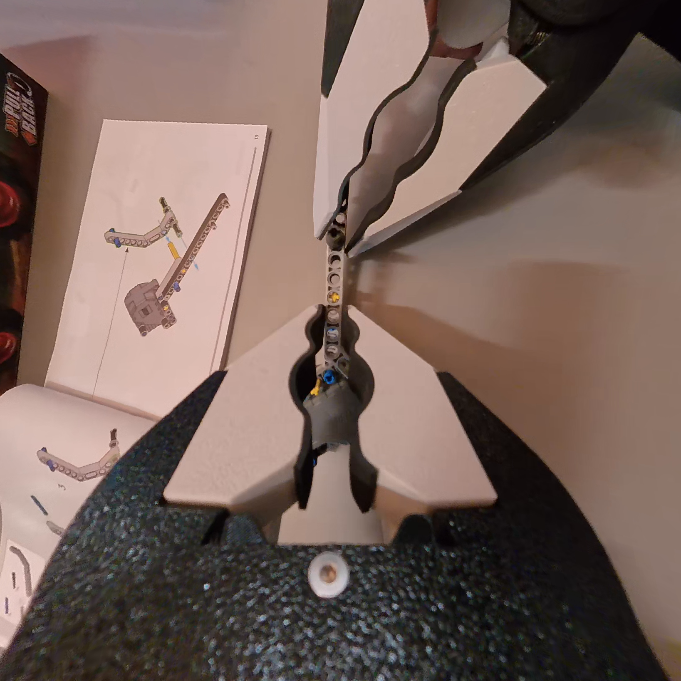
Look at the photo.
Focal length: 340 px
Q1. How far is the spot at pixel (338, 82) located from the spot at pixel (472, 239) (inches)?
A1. 4.2

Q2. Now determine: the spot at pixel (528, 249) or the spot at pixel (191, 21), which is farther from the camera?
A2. spot at pixel (191, 21)

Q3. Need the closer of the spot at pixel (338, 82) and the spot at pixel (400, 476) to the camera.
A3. spot at pixel (400, 476)

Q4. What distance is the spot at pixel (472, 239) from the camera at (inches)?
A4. 7.5

